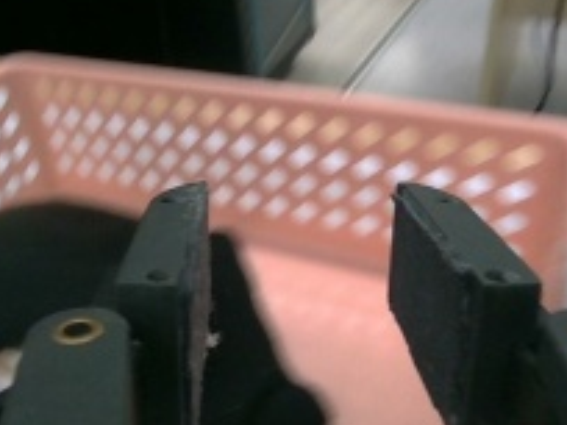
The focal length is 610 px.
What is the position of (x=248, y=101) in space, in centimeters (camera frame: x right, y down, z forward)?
(-1.6, -5.0, 26.9)

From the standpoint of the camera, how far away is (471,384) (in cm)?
7.9

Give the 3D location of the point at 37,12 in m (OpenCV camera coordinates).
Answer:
(-0.606, -0.493, 1.446)

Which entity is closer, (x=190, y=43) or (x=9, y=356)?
(x=9, y=356)

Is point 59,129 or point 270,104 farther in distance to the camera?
point 59,129

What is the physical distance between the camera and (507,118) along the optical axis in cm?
23.0

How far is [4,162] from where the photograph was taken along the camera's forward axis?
0.319 metres

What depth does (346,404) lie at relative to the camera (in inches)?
9.12

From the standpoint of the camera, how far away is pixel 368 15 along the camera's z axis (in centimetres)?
240.9

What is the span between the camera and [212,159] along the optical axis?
294mm

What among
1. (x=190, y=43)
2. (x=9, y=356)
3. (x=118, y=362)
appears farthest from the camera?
(x=190, y=43)

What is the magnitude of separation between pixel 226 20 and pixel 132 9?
0.809 ft

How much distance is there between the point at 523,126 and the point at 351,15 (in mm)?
2338

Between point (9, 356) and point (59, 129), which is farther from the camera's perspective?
point (59, 129)

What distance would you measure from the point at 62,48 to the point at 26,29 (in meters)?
0.099

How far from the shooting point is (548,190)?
0.757 feet

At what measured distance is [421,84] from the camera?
189.8 centimetres

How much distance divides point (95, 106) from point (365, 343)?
0.590 feet

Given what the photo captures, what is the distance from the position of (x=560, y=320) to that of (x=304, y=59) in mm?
2134

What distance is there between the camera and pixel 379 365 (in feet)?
0.801

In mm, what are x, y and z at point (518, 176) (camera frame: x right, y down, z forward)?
(89, -14, 235)

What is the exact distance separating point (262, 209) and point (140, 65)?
51.19 inches

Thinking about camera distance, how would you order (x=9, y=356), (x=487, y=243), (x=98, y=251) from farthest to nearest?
1. (x=98, y=251)
2. (x=9, y=356)
3. (x=487, y=243)
